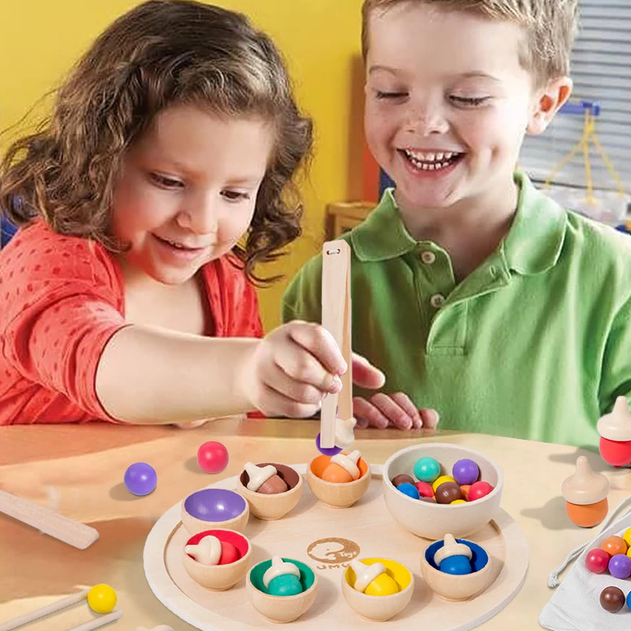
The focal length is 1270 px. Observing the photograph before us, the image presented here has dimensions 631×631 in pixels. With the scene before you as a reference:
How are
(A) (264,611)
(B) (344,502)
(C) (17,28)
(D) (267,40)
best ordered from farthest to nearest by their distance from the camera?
(C) (17,28) → (D) (267,40) → (B) (344,502) → (A) (264,611)

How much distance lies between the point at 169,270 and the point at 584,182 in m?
1.84

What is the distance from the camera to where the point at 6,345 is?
1.15m

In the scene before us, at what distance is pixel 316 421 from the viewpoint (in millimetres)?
1210

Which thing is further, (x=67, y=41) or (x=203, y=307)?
(x=67, y=41)

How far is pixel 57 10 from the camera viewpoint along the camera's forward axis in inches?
111

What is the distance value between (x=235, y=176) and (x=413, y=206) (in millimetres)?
290

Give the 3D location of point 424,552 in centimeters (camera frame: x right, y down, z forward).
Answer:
(7, 16, 85)

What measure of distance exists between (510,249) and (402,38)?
256 millimetres

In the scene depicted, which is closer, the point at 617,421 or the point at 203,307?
the point at 617,421

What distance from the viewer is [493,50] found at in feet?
4.42

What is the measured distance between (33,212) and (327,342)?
23.5 inches

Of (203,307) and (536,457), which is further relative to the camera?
(203,307)

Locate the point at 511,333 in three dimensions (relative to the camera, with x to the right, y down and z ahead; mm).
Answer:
(215, 19, 1389)

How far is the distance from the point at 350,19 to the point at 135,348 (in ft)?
7.64

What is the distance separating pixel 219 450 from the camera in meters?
1.06

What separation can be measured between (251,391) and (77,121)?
0.42 m

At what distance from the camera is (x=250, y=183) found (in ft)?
4.09

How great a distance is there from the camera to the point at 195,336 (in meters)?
1.04

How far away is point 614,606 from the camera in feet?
2.70

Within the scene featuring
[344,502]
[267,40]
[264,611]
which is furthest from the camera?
[267,40]

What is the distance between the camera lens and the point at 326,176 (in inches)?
127

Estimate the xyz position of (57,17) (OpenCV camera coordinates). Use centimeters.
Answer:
(-57, -66, 281)
